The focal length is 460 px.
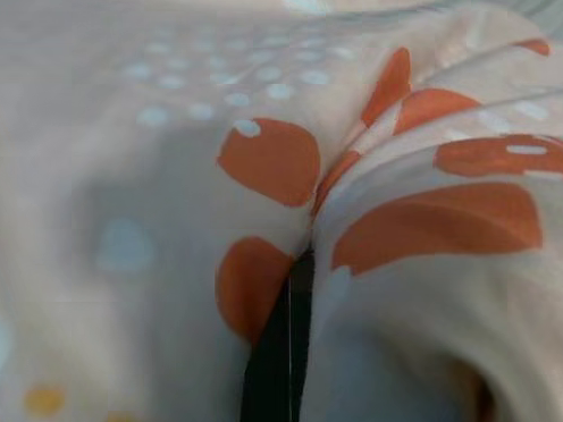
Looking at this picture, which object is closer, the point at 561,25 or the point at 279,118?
the point at 279,118

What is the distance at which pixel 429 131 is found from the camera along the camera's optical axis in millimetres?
101

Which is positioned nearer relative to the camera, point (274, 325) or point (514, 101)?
point (274, 325)

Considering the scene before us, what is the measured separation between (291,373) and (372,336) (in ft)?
0.05

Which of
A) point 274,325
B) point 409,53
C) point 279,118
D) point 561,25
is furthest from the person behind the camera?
point 561,25

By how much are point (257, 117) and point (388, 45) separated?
4.6cm

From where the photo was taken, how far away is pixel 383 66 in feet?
0.39

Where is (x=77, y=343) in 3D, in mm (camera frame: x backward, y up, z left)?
(-78, -22, 34)

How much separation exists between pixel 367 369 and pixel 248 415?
19 mm

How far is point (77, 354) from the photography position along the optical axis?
3.04 inches

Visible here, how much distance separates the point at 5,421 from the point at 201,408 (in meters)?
0.03

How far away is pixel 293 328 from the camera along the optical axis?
7.1 centimetres

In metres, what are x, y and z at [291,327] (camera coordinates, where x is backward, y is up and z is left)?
(-0.071, -0.018, -0.002)

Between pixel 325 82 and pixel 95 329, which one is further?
pixel 325 82

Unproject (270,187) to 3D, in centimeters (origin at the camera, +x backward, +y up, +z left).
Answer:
(-9.3, 0.5, 0.2)

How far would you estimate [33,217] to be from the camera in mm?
90

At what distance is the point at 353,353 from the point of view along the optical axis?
2.42 inches

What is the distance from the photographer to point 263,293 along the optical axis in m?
0.08

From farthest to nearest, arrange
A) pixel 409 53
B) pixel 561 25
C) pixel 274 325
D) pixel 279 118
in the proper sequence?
pixel 561 25 → pixel 409 53 → pixel 279 118 → pixel 274 325

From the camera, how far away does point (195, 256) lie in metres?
0.08

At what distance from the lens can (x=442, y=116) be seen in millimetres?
107

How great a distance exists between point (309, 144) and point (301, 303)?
4.0 cm

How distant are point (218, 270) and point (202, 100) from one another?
0.157 feet
